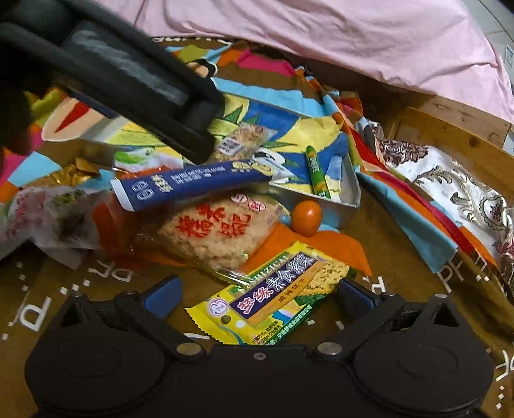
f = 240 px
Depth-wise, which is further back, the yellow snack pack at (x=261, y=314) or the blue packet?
blue packet
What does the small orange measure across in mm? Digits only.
30
